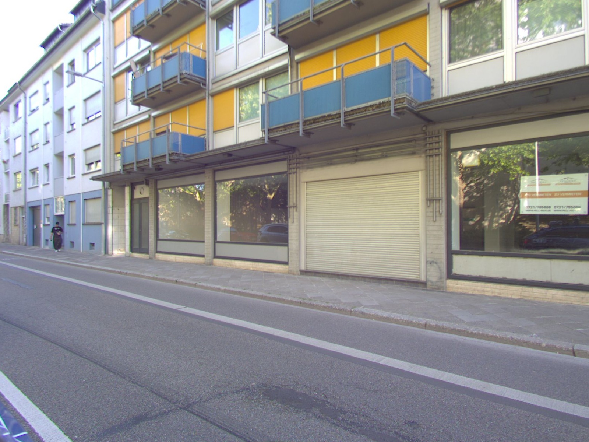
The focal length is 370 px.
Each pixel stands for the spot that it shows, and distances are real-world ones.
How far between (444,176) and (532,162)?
19.6 feet

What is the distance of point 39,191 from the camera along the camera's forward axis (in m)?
25.9

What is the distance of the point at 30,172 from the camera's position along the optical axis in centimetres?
2781

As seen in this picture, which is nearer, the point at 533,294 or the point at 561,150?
the point at 533,294

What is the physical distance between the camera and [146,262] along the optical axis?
588 inches

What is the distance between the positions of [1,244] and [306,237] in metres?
35.5

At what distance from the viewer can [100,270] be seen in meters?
13.6

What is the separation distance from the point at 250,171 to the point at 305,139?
2.95 metres

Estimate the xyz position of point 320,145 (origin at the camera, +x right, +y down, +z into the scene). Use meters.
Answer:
(0.70, -1.99, 9.92)

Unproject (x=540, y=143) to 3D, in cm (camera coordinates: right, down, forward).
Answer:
(474, -146, 723)

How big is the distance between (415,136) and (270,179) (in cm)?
532

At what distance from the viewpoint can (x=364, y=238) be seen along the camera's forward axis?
9.23m

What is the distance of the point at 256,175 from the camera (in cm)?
1161

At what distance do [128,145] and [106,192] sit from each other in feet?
10.1

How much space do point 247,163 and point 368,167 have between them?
14.4 feet

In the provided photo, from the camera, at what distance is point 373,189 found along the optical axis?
907 centimetres

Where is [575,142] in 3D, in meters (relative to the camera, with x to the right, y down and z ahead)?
(5.32, -1.44, 7.14)

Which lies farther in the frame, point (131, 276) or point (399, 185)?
point (131, 276)

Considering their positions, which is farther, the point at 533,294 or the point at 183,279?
the point at 183,279

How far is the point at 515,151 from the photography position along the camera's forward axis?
8.02m

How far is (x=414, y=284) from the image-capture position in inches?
328

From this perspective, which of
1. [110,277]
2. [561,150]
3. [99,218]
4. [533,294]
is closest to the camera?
[533,294]

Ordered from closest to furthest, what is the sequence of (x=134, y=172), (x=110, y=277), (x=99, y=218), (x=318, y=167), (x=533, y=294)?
(x=533, y=294)
(x=318, y=167)
(x=110, y=277)
(x=134, y=172)
(x=99, y=218)
